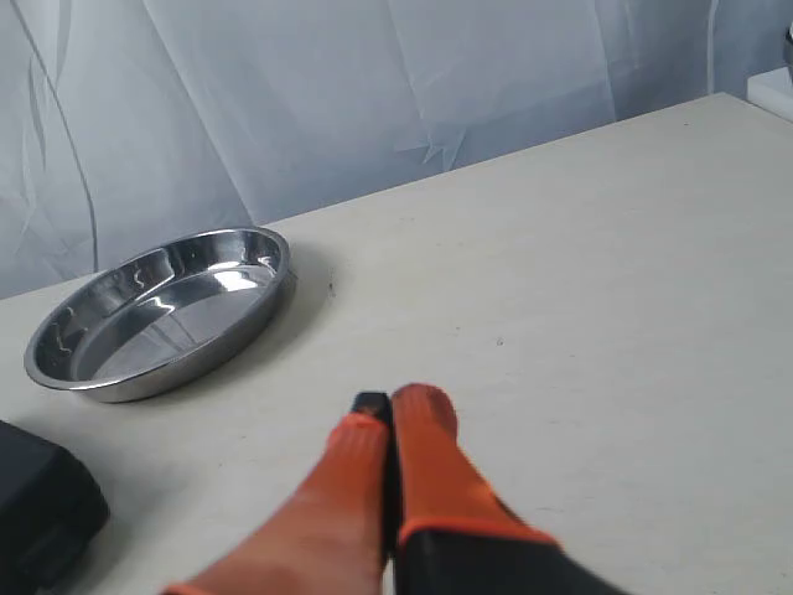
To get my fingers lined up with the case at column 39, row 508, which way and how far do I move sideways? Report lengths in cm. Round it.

20cm left

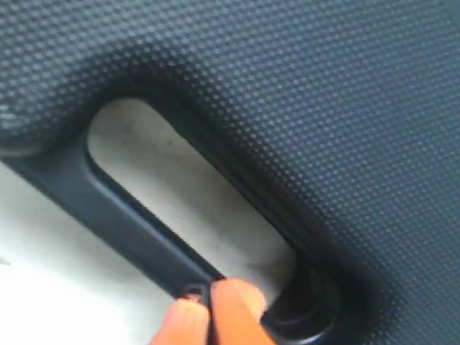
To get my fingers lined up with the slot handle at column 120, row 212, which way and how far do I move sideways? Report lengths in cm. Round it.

2cm left

